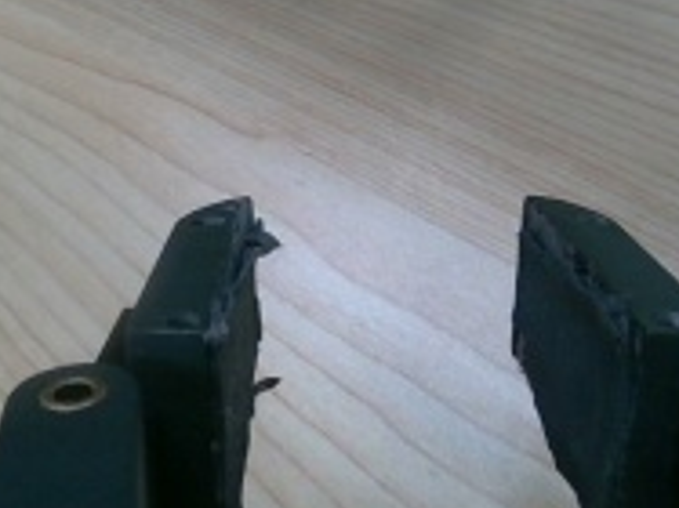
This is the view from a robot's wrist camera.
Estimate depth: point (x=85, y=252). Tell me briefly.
Roughly 18.6 cm from the viewpoint.
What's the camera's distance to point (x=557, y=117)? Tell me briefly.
About 17.1 cm from the camera.
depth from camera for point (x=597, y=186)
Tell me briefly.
16.1 cm from the camera.
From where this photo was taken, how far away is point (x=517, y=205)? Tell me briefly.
Estimated at 16.4 cm.
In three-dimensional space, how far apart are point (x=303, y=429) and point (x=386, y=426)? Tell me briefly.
The distance is about 1.6 cm.
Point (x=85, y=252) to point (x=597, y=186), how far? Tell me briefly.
It comes to 11.6 cm.
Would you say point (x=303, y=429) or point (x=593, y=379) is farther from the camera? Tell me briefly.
My answer is point (x=303, y=429).
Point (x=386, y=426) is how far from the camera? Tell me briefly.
Roughly 14.9 cm.
